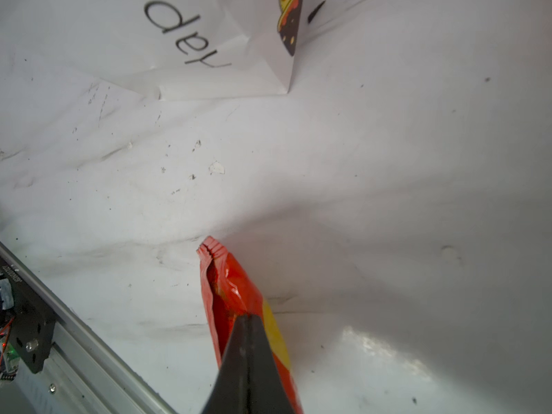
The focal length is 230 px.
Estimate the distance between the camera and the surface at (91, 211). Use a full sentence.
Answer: The distance between the camera and the surface at (91, 211) comes out to 20.7 cm.
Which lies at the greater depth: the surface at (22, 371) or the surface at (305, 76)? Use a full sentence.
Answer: As for the surface at (22, 371) and the surface at (305, 76), the farther away is the surface at (22, 371).
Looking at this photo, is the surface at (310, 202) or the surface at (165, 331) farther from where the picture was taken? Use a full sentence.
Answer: Between the surface at (310, 202) and the surface at (165, 331), the more distant from the lens is the surface at (165, 331).
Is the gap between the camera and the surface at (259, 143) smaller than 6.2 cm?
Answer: no
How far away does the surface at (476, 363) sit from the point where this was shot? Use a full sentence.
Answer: The camera sees the surface at (476, 363) at a depth of 12.1 cm.
